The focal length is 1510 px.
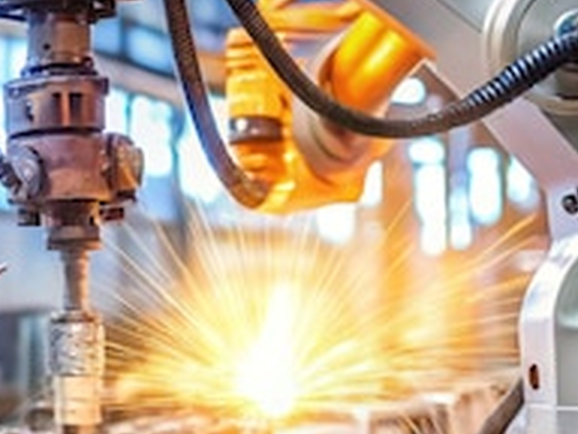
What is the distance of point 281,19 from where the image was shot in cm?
363

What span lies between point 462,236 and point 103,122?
263 inches

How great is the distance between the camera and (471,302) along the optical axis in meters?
6.63

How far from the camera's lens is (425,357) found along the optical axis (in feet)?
18.6

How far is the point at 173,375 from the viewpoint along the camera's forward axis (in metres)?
3.82

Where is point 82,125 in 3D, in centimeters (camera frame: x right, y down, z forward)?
(-23, -10, 171)

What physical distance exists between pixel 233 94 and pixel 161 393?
3.54 ft

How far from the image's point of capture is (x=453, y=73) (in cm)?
186

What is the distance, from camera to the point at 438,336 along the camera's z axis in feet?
19.9

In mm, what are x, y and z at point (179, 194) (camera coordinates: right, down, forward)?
(-1139, -231, 15765)

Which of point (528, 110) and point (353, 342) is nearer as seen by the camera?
point (528, 110)

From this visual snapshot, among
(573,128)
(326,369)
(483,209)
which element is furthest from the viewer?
(483,209)

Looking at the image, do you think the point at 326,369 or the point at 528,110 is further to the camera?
the point at 326,369

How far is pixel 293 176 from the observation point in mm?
2949

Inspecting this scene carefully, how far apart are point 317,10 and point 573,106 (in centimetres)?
198

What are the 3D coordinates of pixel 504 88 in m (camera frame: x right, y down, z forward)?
(0.23, -0.14, 1.68)

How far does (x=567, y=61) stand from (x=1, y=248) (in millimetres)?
14714

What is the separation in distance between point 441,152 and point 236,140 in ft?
16.9

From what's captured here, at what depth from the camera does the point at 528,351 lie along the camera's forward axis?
5.80 ft

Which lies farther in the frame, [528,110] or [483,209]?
[483,209]

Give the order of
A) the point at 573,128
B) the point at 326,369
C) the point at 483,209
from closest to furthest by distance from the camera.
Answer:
the point at 573,128
the point at 326,369
the point at 483,209

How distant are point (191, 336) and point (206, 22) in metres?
13.3

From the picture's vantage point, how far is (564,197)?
1.89m
